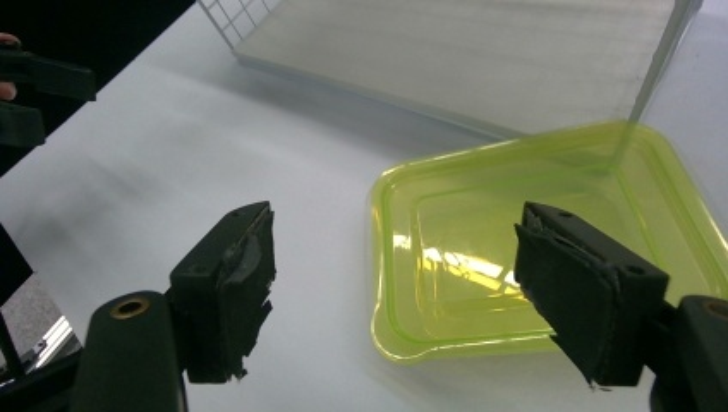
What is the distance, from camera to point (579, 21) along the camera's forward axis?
283 mm

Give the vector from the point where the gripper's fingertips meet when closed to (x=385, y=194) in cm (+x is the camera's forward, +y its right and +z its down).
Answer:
(10.3, 0.4, -1.5)

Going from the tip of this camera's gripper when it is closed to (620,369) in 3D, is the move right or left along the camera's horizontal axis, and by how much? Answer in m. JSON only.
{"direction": "right", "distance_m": 0.041}

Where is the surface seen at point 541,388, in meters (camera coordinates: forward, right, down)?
(0.187, 0.091, 0.092)

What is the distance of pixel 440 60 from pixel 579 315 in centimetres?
27.4

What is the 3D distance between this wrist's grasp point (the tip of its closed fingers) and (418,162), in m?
0.115

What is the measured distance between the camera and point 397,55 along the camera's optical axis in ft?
1.083

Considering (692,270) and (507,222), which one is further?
(507,222)

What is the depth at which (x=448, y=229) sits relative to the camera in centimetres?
24.7

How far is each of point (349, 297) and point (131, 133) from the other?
0.345 m

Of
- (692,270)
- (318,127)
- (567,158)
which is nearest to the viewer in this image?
(692,270)

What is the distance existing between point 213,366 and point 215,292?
0.051 feet

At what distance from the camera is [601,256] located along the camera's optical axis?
7.3 cm

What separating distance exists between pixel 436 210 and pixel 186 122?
0.299 m

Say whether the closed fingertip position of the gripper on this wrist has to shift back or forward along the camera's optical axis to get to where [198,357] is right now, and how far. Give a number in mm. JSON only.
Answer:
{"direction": "back", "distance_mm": 41}

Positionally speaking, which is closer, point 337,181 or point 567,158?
point 567,158

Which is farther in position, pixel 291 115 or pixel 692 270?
pixel 291 115

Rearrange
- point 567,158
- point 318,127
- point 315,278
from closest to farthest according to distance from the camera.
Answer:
point 567,158
point 315,278
point 318,127

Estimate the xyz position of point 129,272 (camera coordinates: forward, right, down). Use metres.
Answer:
(0.318, -0.200, 0.056)

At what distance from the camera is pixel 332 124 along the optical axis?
1.092 ft

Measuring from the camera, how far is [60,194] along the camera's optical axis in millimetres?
407

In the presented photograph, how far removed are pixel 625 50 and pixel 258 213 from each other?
0.942 ft

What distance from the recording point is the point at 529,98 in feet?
0.860

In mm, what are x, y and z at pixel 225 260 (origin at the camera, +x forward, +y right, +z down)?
(74, -27, 11)

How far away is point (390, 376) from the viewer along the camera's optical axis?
213 mm

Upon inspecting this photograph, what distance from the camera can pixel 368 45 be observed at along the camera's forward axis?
350 millimetres

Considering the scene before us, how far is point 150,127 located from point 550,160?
409 millimetres
